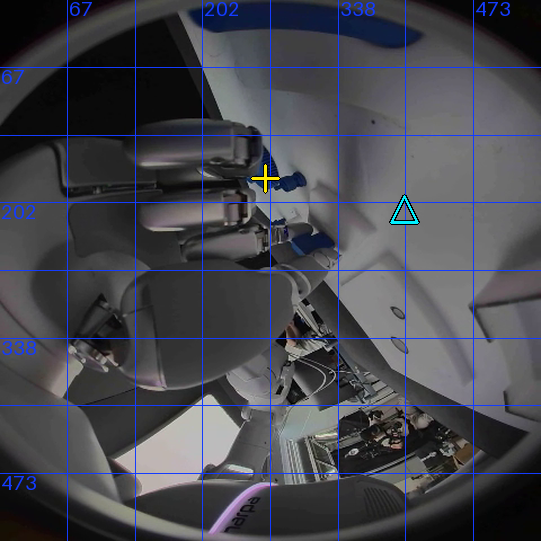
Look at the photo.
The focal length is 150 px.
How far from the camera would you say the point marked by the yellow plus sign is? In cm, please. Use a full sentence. The distance between the lens and the point marked by the yellow plus sign is 14.6cm.
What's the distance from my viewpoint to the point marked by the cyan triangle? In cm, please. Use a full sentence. The point marked by the cyan triangle lies at roughly 6.0cm from the camera.
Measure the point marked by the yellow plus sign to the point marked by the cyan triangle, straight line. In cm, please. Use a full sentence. The real-world distance between the point marked by the yellow plus sign and the point marked by the cyan triangle is approximately 12.2cm.
